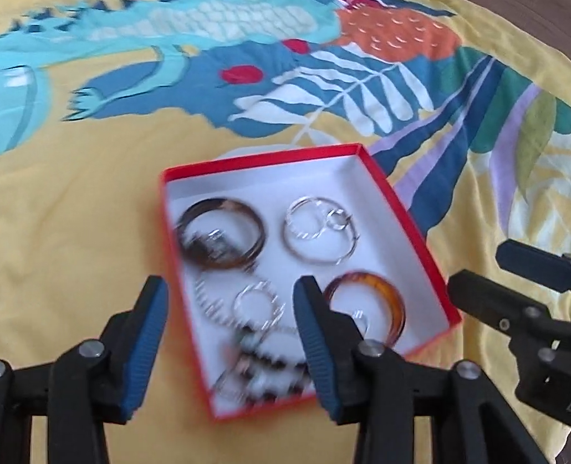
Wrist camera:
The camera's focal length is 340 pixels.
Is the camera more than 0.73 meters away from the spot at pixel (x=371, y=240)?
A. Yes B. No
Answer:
B
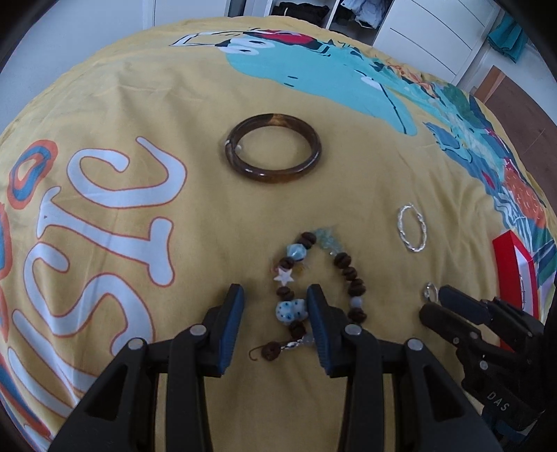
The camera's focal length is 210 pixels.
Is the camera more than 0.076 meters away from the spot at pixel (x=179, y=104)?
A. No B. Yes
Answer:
B
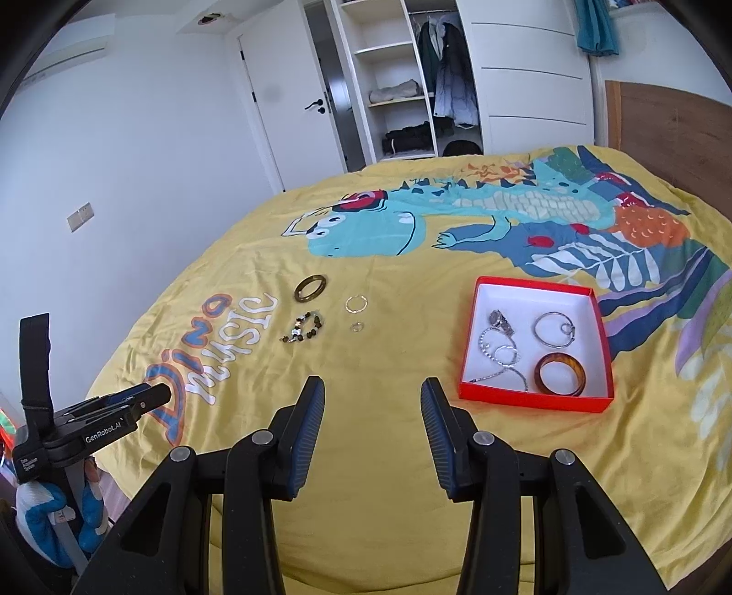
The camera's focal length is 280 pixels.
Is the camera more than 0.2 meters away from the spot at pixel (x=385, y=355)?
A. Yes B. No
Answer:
A
